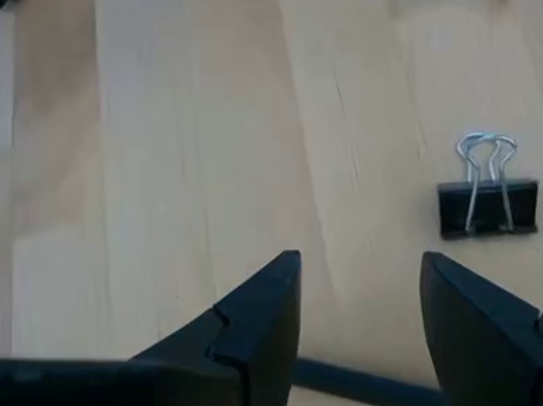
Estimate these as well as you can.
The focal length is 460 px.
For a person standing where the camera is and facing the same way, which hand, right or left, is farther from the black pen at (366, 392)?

Left.

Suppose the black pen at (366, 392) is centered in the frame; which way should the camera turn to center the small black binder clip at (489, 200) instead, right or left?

Right.

